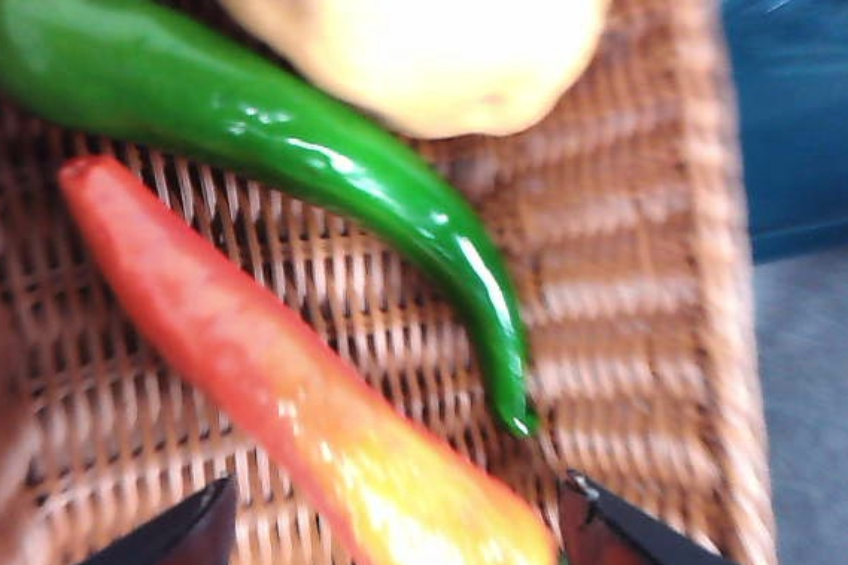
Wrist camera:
need to line up on the wicker basket at <628, 312>, how much each way -> Jog 5.9 cm right and 2.2 cm up.
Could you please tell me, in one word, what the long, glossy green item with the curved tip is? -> Pepper
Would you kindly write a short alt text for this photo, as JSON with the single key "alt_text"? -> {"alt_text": "A green pepper, a long red and orange vegetable and a pale yellow item in a woven basket, with two dark gripper tips at the bottom edge."}
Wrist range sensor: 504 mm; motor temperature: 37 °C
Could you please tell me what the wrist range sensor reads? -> The wrist range sensor reads 504 mm.
Is the wicker basket at <628, 312> still farther away than 2.2 cm along the line the tool tip is pointing? (Y/N) -> Y
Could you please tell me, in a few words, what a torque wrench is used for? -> Tightening bolts to a set torque
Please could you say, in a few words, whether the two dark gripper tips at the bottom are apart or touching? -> Apart, with the gripper open
